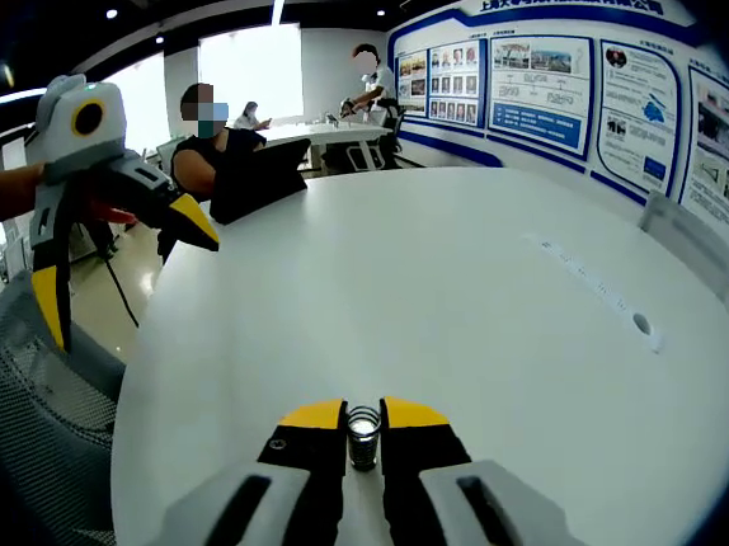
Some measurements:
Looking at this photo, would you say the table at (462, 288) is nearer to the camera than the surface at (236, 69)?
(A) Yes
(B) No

A

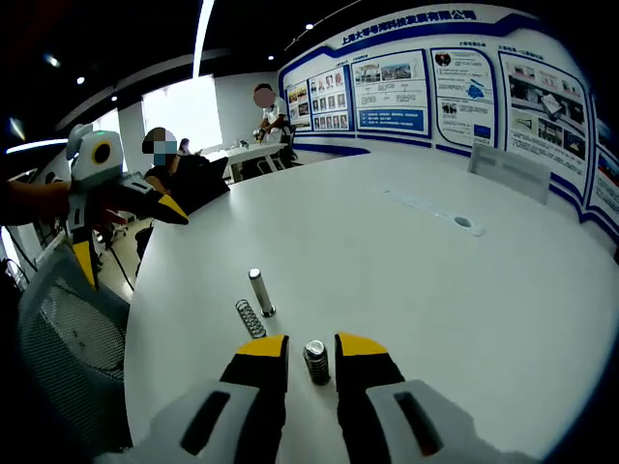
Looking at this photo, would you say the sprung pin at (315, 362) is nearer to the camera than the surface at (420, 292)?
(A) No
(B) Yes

B

